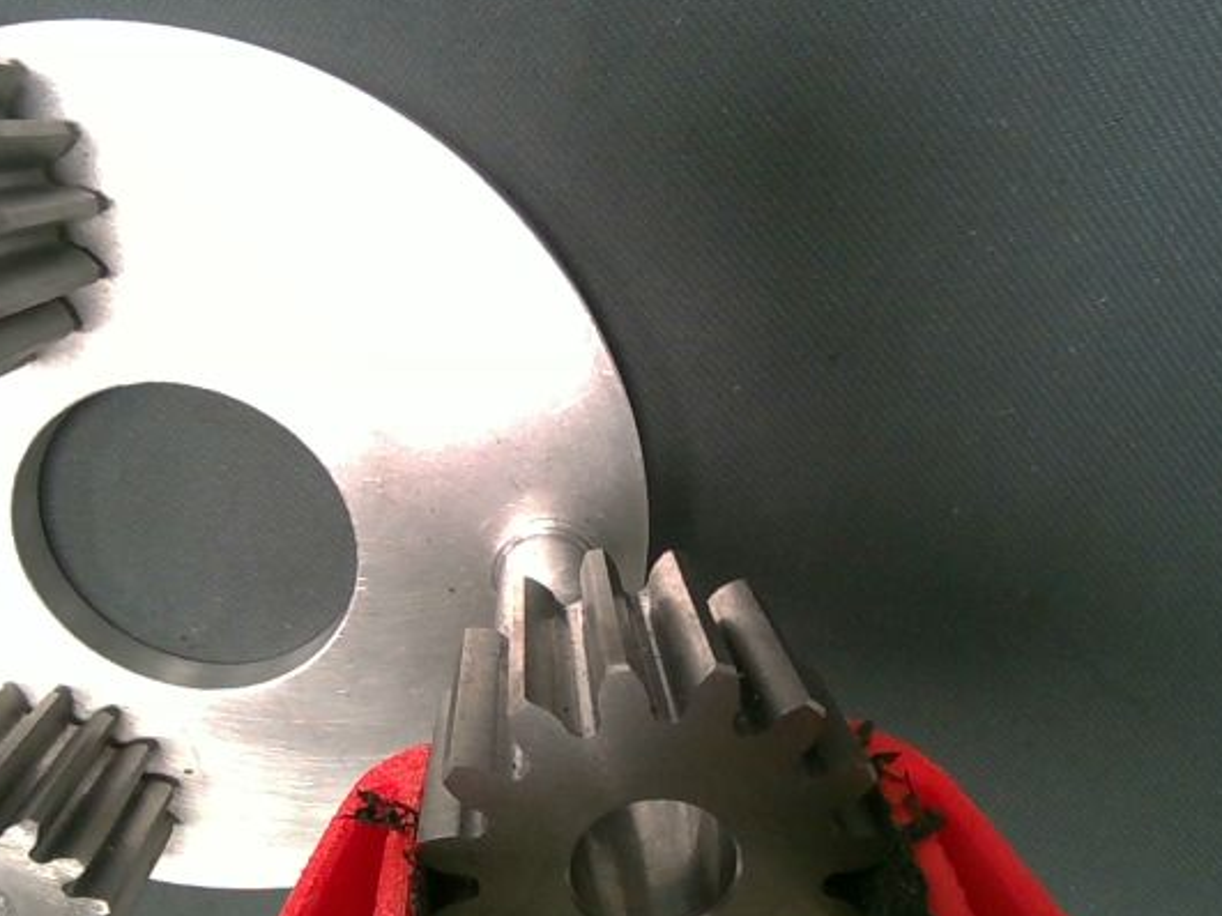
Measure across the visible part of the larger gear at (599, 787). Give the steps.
True size ≈ 3.9 cm
Edges: (433, 766), (874, 822)
Apparent size = √((874 − 433)² + (822 − 766)²) = 445 px
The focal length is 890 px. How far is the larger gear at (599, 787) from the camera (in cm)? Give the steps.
Depth = focal length × true size ÷ apparent size = 890 × 3.9 ÷ 445 = 7.8 cm
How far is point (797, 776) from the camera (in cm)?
7.4
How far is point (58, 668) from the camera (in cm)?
14.0
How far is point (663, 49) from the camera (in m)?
0.113
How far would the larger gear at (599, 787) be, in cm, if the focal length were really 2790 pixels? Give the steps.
Depth = focal length × true size ÷ apparent size = 2790 × 3.9 ÷ 445 = 24.5 cm
